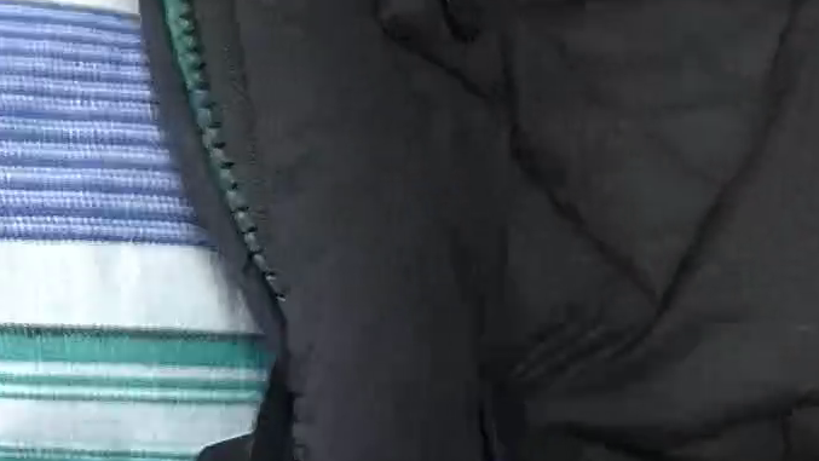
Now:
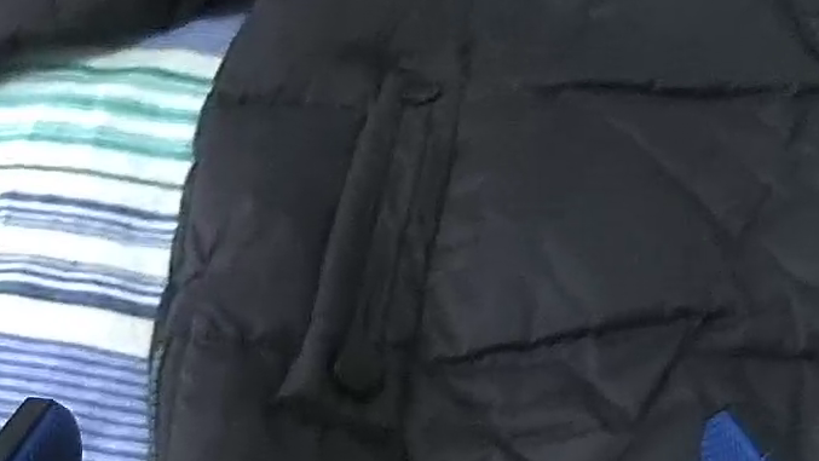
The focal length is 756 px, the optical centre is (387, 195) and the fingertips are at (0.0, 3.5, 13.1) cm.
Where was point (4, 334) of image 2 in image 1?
out of view
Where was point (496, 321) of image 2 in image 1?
out of view
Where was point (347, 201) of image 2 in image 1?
out of view
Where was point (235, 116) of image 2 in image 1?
out of view
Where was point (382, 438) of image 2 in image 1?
[490, 88]
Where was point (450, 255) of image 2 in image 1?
out of view
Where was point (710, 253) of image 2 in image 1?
out of view
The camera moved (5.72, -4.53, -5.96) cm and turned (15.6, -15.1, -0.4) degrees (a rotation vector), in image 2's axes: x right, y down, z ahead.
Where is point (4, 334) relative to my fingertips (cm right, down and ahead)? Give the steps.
Match in image 1: out of view, so can't triangulate
Depth by eye ≈ 22.5 cm
Right of the camera ≈ -12.8 cm
Down from the camera ≈ 4.6 cm
From the fingertips = (right, down, depth) − fingertips = (-12.8, 4.6, 22.5) − (0.0, 3.5, 13.1) = (-12.8, 1.1, 9.4) cm
Between the fingers? no
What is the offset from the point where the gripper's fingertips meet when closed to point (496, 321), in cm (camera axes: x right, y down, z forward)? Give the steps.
Match in image 1: out of view, so can't triangulate
Depth by eye ≈ 21.3 cm
Right of the camera = (x − centre x) × depth ÷ focal length = (496 − 387) × 21.3 ÷ 756 = 3.1 cm
Down from the camera = (y − centre y) × depth ÷ focal length = (321 − 195) × 21.3 ÷ 756 = 3.6 cm
From the fingertips = (right, down, depth) − fingertips = (3.1, 3.6, 21.3) − (0.0, 3.5, 13.1) = (3.1, 0.1, 8.2) cm
Between the fingers? no
